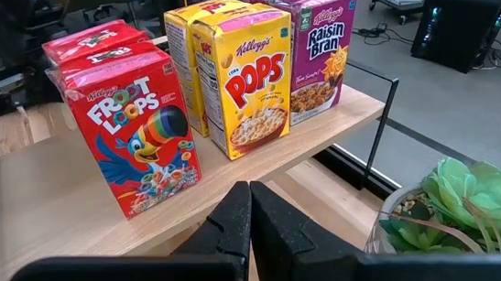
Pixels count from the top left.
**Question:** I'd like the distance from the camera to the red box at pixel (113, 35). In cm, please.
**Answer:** 22.0 cm

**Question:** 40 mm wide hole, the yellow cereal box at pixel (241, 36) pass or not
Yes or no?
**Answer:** no

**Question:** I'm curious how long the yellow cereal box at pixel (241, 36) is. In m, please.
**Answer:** 0.125 m

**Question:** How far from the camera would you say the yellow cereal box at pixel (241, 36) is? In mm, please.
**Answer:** 222 mm

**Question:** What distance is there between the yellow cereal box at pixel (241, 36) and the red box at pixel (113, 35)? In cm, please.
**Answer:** 9.6 cm

